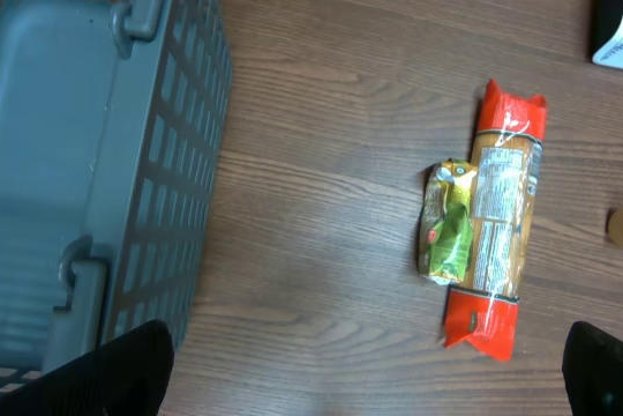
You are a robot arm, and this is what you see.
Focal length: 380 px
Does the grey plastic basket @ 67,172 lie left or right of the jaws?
left
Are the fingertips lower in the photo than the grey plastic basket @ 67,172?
yes
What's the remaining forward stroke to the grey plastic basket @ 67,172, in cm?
30.2 cm
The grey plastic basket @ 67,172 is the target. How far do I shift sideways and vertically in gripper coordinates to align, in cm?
31.7 cm to the left, 6.8 cm down
